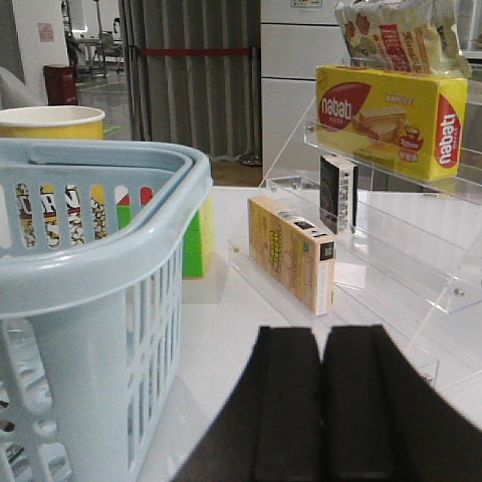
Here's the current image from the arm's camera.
- Please identify which of the beige box at x=291, y=248 and the basket at x=88, y=290 is nearest the camera. Tell me briefly.
- The basket is the nearer one.
- how far away is the yellow carton at x=394, y=119 from the camera in this shot
Give it in mm. No need to be exact. Tell me briefly.
- The yellow carton at x=394, y=119 sits about 476 mm away.
- how wide the yellow carton at x=394, y=119 is, in mm? No need to be exact. Tell me briefly.
- About 90 mm.
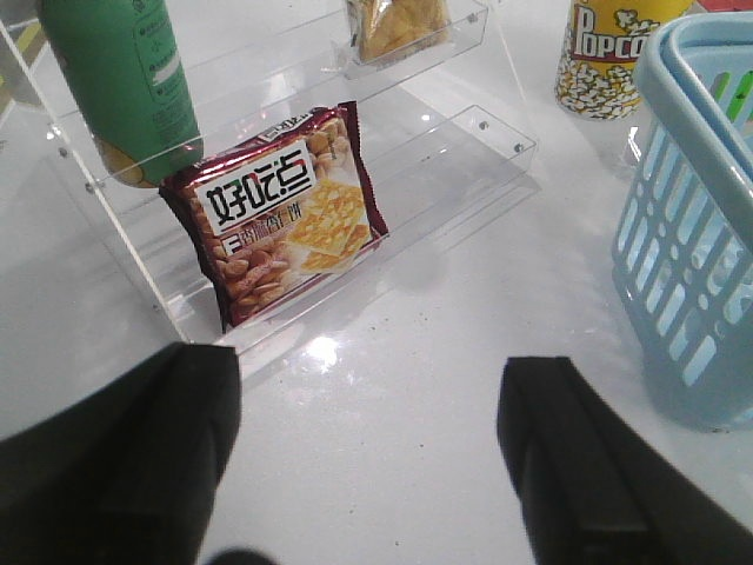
- Please identify which of the green bottle at x=115, y=52 and the popcorn cup at x=607, y=32 is nearest the camera. Tell me briefly.
- The green bottle is the nearer one.
- how far away is the maroon cracker packet at x=278, y=212 from the camera in this shot
Give it in mm. No need to be exact. Tell me briefly.
- The maroon cracker packet at x=278, y=212 sits about 384 mm away.
- how wide the maroon cracker packet at x=278, y=212 is, in mm? No need to be exact. Tell me briefly.
- About 135 mm.
